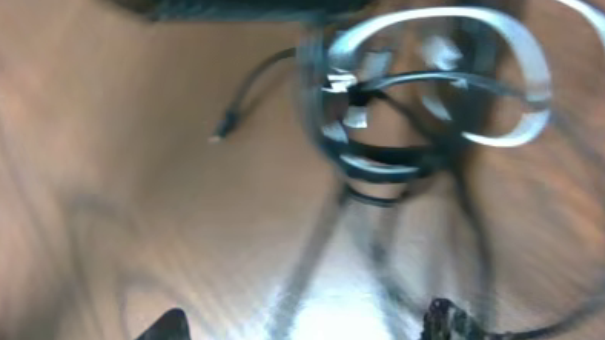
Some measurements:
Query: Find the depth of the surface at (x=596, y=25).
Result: It's 0.254 m away.
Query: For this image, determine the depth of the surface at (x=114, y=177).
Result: About 0.390 m from the camera.
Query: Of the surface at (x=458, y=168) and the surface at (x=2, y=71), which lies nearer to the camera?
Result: Pretty sure it's the surface at (x=458, y=168).
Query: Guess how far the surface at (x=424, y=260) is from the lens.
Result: Estimated at 0.270 m.
